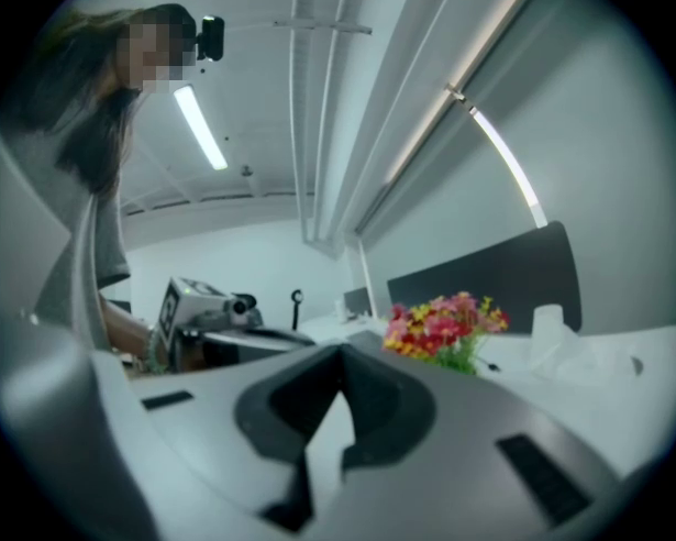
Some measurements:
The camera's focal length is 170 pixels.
<question>The spot at x=411, y=166 is how far from the camera? Answer in a sentence.</question>
<answer>Seen from the camera, the spot at x=411, y=166 lies at a depth of 916 millimetres.</answer>
<question>Now find how far the spot at x=341, y=146 is from the spot at x=288, y=203. Answer in a sentence.</question>
<answer>The segment joining the spot at x=288, y=203 and the spot at x=341, y=146 has a length of 2233 millimetres.</answer>
<question>Checking: how far is the spot at x=230, y=274 from my camera right now? Answer in a sentence.</question>
<answer>In camera coordinates, the spot at x=230, y=274 has a depth of 2519 millimetres.</answer>
<question>Is distance camera to the spot at x=361, y=161 smaller than 2400 millimetres?</question>
<answer>yes</answer>
<question>What's the distance from my viewpoint to the spot at x=341, y=146? Answer in a sentence.</question>
<answer>From the lens, the spot at x=341, y=146 is about 1153 millimetres away.</answer>
<question>Tell me how far into the scene the spot at x=322, y=299 sits, measured from the camera. Answer in a sentence.</question>
<answer>The z-distance from the camera to the spot at x=322, y=299 is 2701 millimetres.</answer>
<question>please estimate depth for the spot at x=288, y=203
Answer in a sentence.</question>
<answer>The range from the camera to the spot at x=288, y=203 is 3111 millimetres.</answer>
<question>does the camera sit more than 590 millimetres from the spot at x=469, y=273</question>
<answer>no</answer>
